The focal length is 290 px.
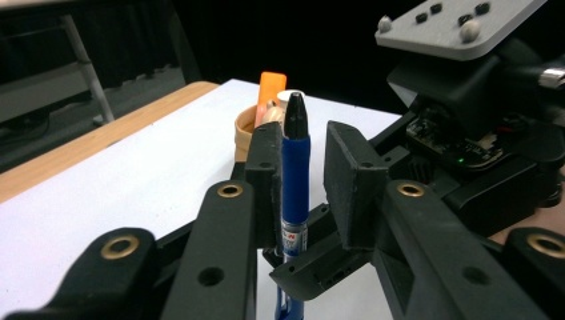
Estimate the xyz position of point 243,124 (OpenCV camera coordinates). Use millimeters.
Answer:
(-40, -36, 296)

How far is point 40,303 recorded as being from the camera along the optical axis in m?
0.220

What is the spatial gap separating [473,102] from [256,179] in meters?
0.086

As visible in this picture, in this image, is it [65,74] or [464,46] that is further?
[65,74]

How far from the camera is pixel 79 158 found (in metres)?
0.400

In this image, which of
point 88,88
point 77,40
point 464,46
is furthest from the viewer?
point 88,88

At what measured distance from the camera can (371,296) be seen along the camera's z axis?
0.219 metres

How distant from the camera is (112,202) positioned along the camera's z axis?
306 millimetres

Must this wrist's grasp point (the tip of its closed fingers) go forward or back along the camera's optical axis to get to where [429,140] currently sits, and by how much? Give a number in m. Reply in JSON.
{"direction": "forward", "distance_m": 0.026}

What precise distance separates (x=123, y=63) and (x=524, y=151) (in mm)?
2500

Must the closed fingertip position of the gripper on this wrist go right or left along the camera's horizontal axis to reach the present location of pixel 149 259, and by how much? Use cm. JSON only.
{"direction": "left", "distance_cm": 3.7}

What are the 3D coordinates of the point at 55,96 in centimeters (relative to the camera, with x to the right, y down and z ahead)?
(-119.2, -33.3, 150.3)

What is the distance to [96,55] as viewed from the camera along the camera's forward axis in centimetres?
196.5

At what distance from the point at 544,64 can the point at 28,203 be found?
42.4 cm

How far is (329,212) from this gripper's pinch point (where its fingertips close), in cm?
4.3

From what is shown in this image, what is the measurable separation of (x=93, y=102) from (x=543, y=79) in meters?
2.395

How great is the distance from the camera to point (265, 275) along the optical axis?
23.5 centimetres

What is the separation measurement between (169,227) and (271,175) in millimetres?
234

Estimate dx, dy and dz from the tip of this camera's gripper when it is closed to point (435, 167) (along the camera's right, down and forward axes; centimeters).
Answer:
(6.3, 0.1, 2.7)

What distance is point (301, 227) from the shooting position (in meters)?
0.124

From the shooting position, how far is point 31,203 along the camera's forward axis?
307mm

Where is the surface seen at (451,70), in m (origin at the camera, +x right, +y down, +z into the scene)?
(0.064, -0.035, 0.110)

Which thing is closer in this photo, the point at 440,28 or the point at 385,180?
the point at 385,180

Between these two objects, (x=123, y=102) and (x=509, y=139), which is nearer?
(x=509, y=139)

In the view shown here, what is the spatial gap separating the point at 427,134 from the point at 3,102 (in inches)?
72.29

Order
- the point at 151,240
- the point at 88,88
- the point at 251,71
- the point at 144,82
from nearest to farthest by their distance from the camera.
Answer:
the point at 151,240, the point at 251,71, the point at 88,88, the point at 144,82

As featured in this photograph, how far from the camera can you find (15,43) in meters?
1.522
